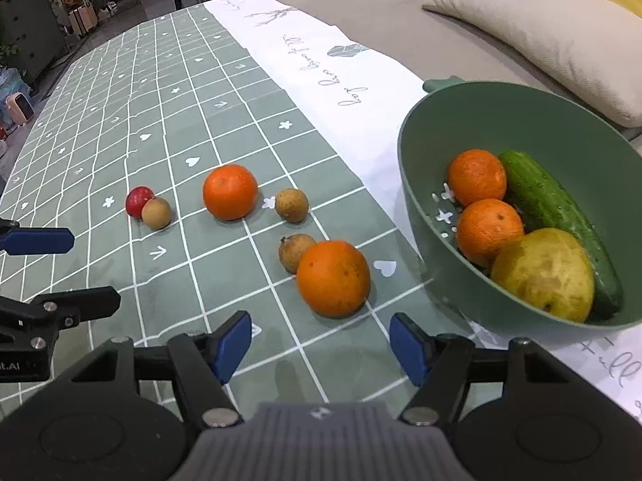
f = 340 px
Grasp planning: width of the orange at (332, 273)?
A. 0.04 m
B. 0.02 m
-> A.
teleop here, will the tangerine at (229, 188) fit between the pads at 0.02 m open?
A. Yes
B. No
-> B.
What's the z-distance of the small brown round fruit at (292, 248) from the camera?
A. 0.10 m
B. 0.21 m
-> B.
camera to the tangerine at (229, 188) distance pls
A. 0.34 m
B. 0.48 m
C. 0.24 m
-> C.
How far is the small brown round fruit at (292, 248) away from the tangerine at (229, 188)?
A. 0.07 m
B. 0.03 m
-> A.
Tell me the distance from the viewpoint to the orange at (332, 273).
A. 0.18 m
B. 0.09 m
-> A.
